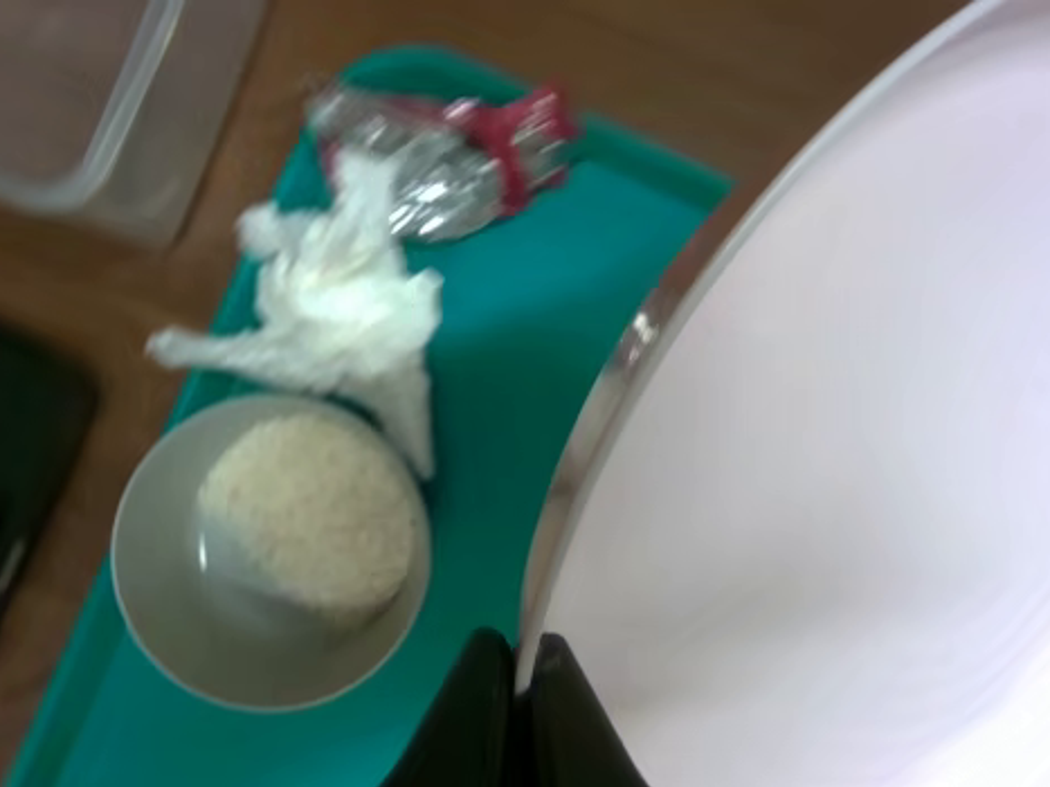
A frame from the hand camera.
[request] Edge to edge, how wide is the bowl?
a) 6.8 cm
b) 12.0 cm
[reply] b
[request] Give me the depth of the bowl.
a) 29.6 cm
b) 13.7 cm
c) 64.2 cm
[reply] a
